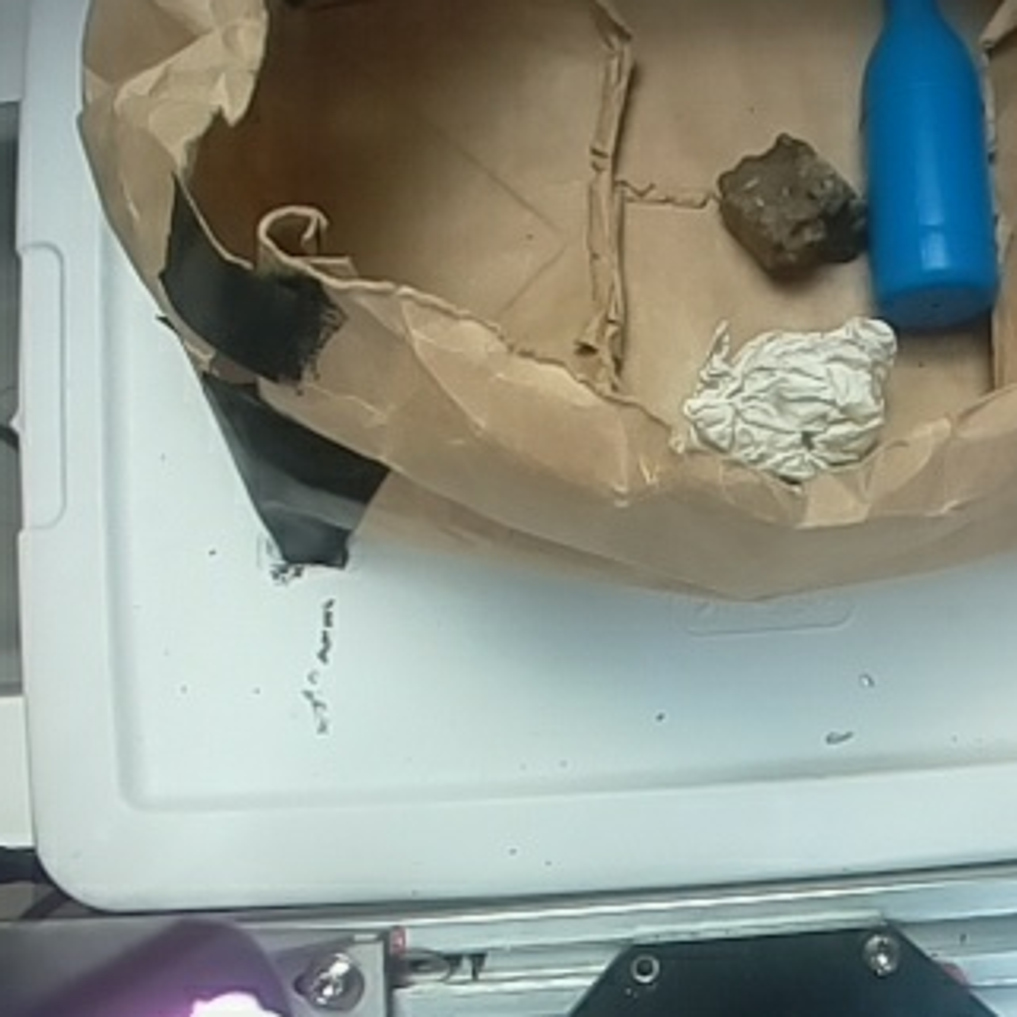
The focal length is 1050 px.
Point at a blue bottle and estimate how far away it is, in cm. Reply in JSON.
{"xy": [920, 99], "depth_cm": 26.9}
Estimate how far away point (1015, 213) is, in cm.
29.2
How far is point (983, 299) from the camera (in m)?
0.273
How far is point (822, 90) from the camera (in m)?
0.298
